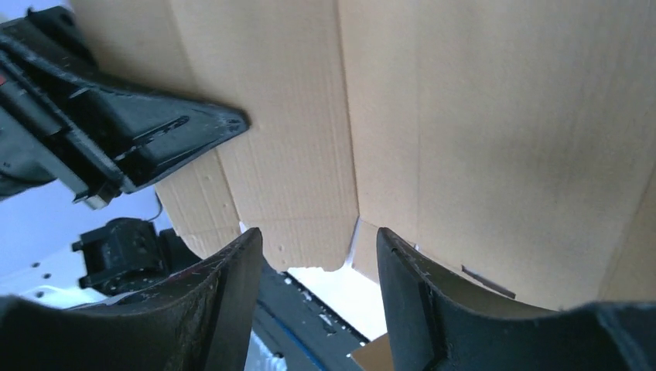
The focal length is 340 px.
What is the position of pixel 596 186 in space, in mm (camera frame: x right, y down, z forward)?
(108, 0, 134)

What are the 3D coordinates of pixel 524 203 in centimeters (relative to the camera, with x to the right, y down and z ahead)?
(9.2, 0.7, 15.6)

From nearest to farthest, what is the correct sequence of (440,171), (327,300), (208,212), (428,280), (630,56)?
(428,280), (630,56), (440,171), (208,212), (327,300)

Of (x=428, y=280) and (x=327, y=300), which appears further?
(x=327, y=300)

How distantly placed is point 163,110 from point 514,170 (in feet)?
0.634

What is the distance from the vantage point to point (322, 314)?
30.3 centimetres

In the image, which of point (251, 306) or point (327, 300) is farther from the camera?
point (327, 300)

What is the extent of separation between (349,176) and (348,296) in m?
0.100

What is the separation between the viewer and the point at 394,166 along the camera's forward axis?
0.694ft

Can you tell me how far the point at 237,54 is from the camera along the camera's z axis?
19.7 centimetres

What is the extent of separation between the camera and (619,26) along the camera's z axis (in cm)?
11.8

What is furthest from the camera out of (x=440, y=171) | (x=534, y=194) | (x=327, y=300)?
(x=327, y=300)

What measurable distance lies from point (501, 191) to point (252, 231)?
0.120 metres

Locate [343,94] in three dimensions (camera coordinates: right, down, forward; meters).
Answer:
(0.010, -0.062, 0.223)

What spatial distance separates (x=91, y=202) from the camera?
0.630ft

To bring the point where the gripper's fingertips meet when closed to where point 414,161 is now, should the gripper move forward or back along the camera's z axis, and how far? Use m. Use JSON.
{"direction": "forward", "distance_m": 0.051}

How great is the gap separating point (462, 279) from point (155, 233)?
0.431 m

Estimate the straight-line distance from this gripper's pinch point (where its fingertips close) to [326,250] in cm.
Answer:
12.1

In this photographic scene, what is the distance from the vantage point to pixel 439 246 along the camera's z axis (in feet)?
0.644

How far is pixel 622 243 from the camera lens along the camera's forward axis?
0.427 feet

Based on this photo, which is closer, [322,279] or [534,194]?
[534,194]

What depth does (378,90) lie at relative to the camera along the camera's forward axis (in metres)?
0.208

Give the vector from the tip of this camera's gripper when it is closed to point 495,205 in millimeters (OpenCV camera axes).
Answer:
(88, -12, 18)

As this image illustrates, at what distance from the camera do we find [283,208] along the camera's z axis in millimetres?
252

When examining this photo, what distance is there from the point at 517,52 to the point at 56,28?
0.766ft

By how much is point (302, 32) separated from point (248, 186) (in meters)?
0.111

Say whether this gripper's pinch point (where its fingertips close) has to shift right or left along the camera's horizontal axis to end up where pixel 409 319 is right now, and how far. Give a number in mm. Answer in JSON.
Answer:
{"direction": "right", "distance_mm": 27}
